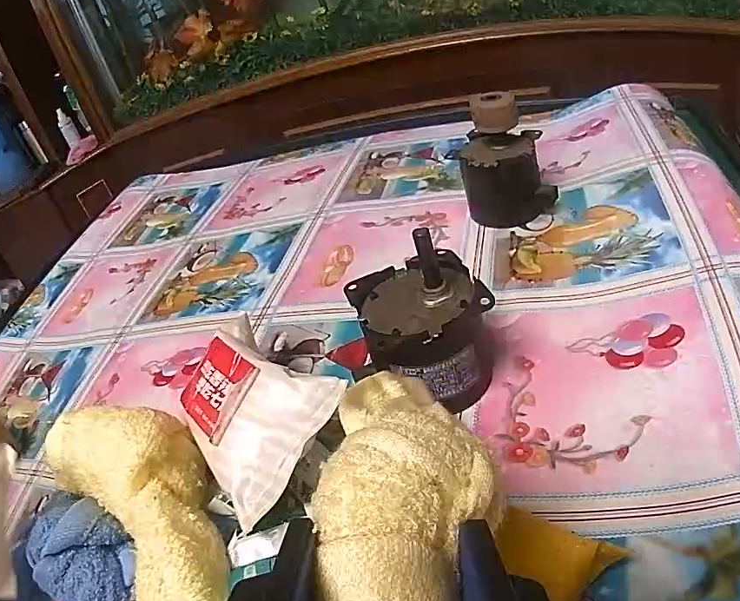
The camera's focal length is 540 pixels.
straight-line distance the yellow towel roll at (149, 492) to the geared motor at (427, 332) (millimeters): 142
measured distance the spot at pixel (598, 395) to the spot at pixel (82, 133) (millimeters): 1725
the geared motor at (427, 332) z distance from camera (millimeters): 239
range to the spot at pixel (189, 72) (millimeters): 1352
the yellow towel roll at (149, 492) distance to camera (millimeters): 206
